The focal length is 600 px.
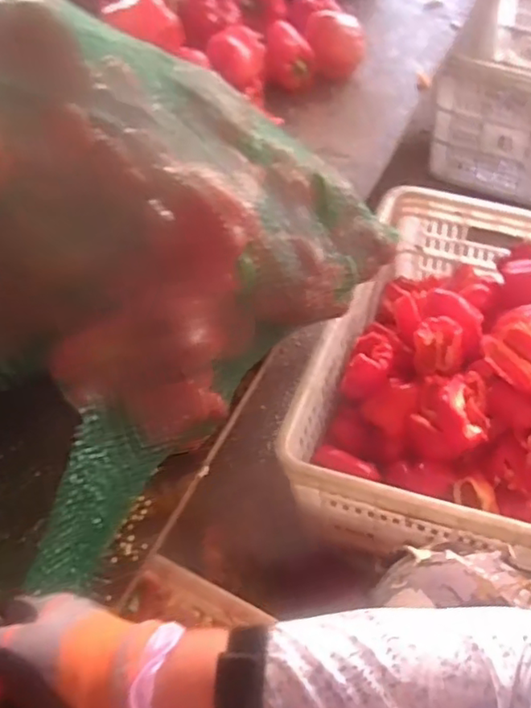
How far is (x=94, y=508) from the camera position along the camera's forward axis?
1.713 ft

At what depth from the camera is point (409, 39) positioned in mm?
1037

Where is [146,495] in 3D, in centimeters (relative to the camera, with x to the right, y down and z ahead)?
(-10.5, 14.1, 59.8)

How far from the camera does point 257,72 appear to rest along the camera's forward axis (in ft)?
3.16

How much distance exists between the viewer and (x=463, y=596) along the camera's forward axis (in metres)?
0.35

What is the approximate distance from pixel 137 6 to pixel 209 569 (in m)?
0.79

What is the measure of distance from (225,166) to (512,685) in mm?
482

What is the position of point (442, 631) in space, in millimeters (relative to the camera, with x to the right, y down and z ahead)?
(99, 155, 302)

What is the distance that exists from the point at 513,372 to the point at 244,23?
2.196ft

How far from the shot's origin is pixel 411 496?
2.059ft

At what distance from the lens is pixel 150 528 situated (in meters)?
0.58

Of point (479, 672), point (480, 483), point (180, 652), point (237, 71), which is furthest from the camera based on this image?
point (237, 71)

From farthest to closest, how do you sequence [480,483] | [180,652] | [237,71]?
[237,71] → [480,483] → [180,652]

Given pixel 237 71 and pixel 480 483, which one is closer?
pixel 480 483

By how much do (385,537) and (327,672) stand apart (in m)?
0.45

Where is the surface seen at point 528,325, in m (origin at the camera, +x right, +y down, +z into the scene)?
(0.357, -0.036, 0.753)

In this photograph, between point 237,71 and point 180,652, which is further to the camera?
point 237,71

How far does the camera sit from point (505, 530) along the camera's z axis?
586 mm

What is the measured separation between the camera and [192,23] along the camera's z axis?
1044mm

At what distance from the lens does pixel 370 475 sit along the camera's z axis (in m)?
0.78

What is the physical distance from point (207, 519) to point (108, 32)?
59.1cm

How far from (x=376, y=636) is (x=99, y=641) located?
0.512 ft
